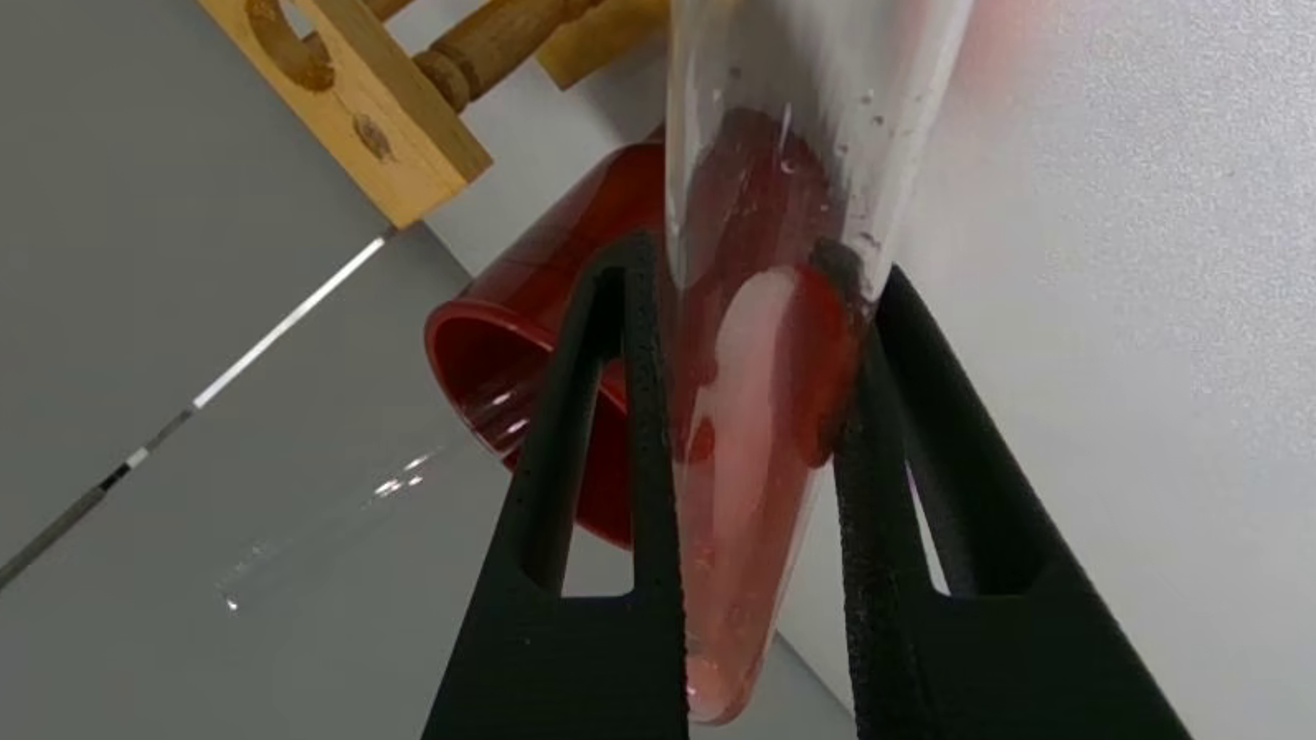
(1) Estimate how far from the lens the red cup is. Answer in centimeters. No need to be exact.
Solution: 27 cm
